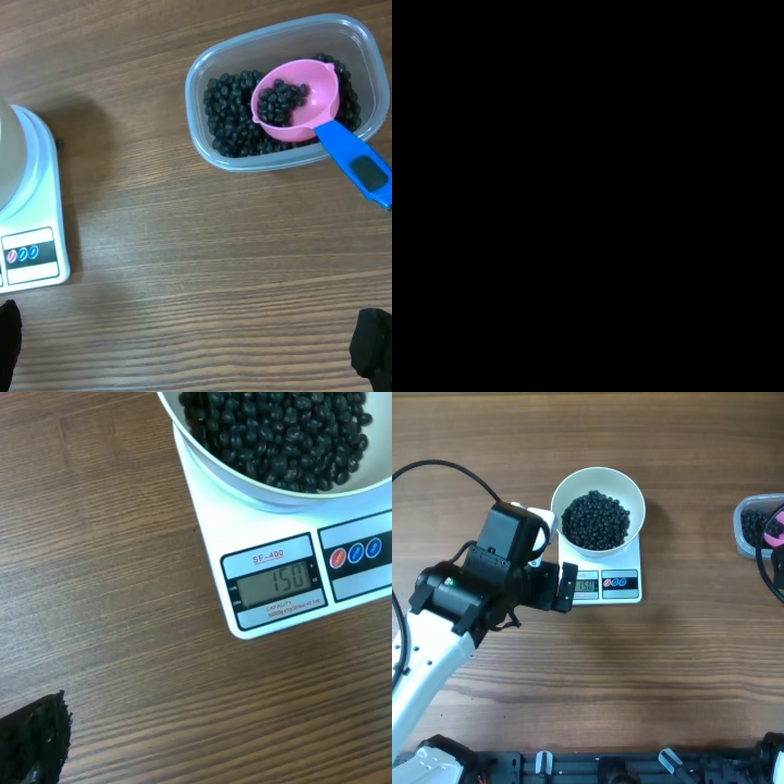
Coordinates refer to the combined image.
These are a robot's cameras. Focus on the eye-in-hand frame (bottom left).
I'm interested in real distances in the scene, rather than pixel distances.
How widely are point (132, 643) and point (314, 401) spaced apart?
204 millimetres

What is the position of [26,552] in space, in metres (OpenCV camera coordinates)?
(-0.119, -0.025, 0.281)

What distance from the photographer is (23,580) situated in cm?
28.0

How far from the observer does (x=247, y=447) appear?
0.22 m

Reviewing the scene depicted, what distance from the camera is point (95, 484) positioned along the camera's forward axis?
0.28 meters

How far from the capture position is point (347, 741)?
269mm

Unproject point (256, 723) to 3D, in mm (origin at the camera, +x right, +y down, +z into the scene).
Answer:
(45, 101, 271)

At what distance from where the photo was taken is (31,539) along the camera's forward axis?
0.924ft

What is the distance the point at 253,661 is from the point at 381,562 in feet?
0.40

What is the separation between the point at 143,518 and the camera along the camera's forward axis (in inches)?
11.07

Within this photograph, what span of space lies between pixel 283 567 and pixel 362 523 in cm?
6.7

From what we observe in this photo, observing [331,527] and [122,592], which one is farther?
[122,592]

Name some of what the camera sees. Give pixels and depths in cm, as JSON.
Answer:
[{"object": "scale", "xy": [322, 574], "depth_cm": 25.7}, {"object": "table", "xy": [22, 552], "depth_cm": 28.1}, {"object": "grey display", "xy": [276, 586], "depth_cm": 25.7}]

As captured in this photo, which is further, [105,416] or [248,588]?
[105,416]

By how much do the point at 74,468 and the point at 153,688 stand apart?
0.17 meters

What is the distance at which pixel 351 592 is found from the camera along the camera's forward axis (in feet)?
0.85

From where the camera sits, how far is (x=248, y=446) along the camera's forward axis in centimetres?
22.3

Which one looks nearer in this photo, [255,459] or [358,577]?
[255,459]
